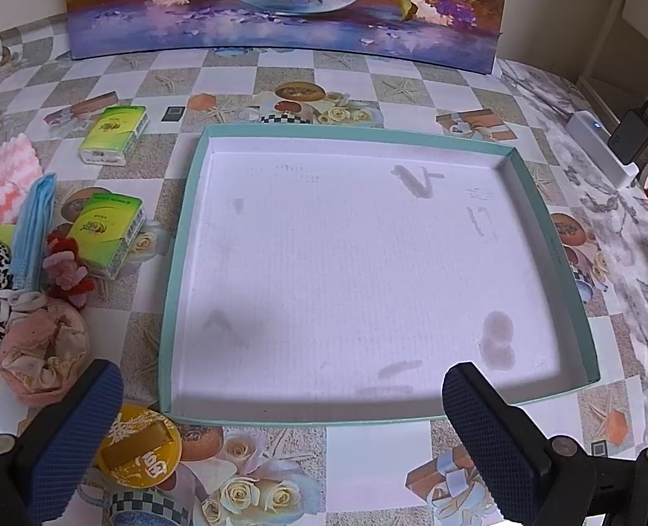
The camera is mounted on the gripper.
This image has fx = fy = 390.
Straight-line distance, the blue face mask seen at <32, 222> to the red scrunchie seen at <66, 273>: five centimetres.
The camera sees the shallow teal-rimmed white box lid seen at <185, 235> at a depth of twenty-five centimetres.
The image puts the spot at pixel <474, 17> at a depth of forty-two centimetres.
